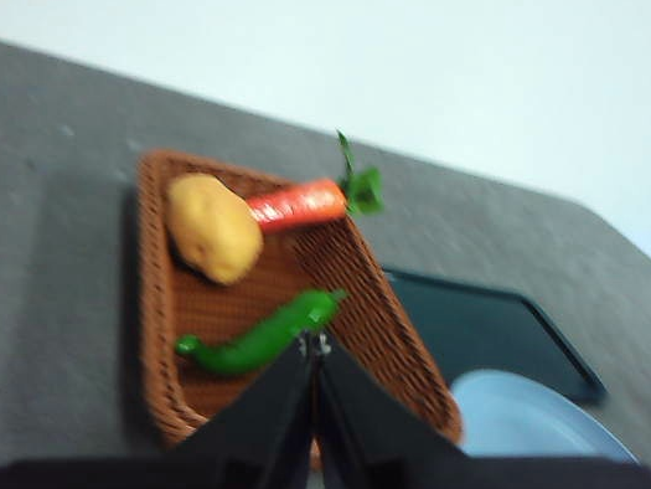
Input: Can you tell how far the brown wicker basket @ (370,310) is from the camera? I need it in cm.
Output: 44.0cm
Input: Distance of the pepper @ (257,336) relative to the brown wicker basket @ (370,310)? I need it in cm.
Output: 10.5cm
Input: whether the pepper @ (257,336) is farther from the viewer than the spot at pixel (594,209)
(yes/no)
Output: no
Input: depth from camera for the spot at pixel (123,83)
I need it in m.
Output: 0.695m
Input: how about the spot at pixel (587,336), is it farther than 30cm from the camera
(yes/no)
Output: yes
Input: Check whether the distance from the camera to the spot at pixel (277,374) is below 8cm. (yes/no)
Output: no
